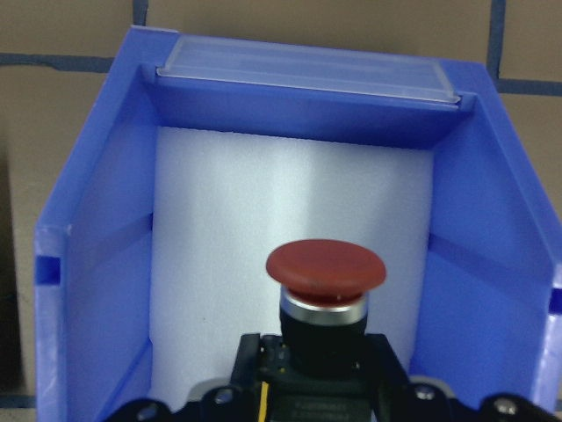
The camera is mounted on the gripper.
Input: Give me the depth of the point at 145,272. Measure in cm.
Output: 24.4 cm
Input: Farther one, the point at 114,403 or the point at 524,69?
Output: the point at 524,69
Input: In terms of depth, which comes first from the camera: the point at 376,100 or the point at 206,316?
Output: the point at 376,100
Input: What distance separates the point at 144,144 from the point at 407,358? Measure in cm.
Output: 21.3 cm
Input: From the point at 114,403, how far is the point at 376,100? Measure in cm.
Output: 20.2 cm
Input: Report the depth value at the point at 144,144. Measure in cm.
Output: 22.2 cm
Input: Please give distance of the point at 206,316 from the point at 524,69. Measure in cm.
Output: 27.1 cm
